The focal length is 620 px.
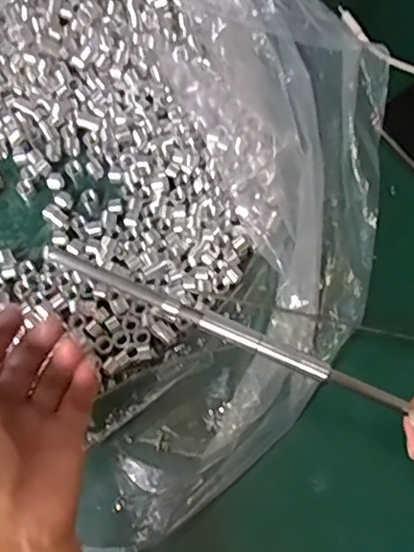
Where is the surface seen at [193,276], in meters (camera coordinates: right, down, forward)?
(-0.009, 0.001, 0.427)

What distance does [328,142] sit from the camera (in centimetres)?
44.9

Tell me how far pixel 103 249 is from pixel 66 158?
0.264 feet

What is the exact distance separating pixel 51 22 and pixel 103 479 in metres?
0.33

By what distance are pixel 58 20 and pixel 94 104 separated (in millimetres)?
63

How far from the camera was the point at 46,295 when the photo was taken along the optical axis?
429mm

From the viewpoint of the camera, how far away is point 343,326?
1.340 feet

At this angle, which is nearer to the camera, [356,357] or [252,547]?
[252,547]

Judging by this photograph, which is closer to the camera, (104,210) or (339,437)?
(339,437)

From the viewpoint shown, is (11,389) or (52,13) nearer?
(11,389)

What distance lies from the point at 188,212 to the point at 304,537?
23.1cm

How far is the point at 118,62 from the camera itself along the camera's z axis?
1.548 ft

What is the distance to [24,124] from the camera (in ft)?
1.55

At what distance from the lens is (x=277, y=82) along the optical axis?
448 mm

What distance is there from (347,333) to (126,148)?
20.9 cm

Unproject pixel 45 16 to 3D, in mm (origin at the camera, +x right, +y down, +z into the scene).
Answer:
(-117, -188, 473)

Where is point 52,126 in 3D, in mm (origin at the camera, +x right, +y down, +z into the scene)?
(-114, -109, 472)

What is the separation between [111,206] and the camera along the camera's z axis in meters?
0.45

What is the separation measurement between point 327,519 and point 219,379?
0.11 meters

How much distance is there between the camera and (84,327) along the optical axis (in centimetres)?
41.6

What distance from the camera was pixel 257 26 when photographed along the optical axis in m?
0.45

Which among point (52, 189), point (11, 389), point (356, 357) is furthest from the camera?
point (52, 189)

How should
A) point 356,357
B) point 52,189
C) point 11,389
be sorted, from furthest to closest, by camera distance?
1. point 52,189
2. point 356,357
3. point 11,389
